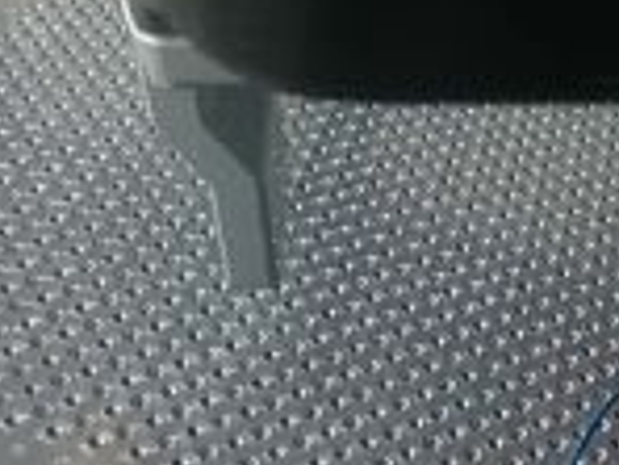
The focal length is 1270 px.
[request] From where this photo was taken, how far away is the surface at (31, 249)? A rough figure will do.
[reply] The camera is 69 centimeters from the surface at (31, 249).
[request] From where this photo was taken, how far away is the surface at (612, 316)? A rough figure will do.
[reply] The camera is 69 centimeters from the surface at (612, 316).
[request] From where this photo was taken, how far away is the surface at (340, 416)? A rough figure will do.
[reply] The camera is 62 centimeters from the surface at (340, 416).
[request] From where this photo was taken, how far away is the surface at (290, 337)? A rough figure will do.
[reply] The camera is 66 centimeters from the surface at (290, 337).
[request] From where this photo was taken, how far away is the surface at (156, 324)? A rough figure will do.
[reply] The camera is 66 centimeters from the surface at (156, 324).
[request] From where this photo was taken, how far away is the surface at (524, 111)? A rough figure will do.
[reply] The camera is 84 centimeters from the surface at (524, 111).
